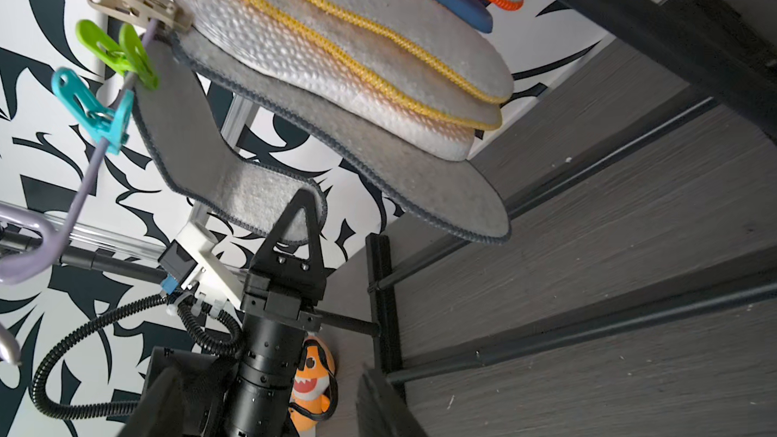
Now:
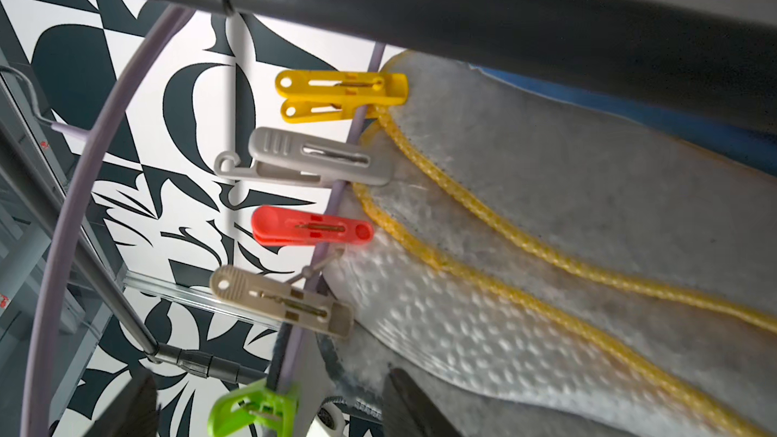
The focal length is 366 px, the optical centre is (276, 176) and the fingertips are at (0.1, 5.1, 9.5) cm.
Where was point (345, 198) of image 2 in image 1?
out of view
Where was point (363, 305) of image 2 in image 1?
[199, 16]
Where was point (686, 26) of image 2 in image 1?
out of view
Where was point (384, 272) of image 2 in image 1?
[215, 1]
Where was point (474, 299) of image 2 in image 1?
[269, 28]
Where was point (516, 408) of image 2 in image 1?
[288, 88]
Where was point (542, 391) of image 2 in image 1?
[301, 75]
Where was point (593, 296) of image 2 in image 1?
[329, 25]
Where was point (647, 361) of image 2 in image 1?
[353, 59]
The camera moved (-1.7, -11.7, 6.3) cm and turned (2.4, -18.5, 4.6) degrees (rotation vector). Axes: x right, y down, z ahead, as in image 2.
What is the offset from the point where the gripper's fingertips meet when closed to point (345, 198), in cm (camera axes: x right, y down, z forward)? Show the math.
In image 1: out of view, so can't triangulate
Estimated depth ≈ 15.5 cm
Right of the camera = (x - centre x) × depth / focal length = (345 - 276) × 15.5 / 366 = 2.9 cm
Down from the camera = (y - centre y) × depth / focal length = (198 - 176) × 15.5 / 366 = 0.9 cm
From the fingertips = (right, down, depth) - fingertips = (2.9, 0.9, 15.5) - (0.1, 5.1, 9.5) = (2.8, -4.2, 6.0) cm
Would closing now pinch that exact spot? no
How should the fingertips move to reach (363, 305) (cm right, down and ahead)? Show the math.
In image 1: (199, 16)
Lens distortion: small, but non-square pixels can throw off triangulation
Estimated depth ≈ 14.1 cm
Right of the camera ≈ 3.4 cm
Down from the camera ≈ 4.7 cm
From the fingertips = (right, down, depth) - fingertips = (3.4, 4.7, 14.1) - (0.1, 5.1, 9.5) = (3.3, -0.4, 4.6) cm
Would closing now pinch that exact spot? no
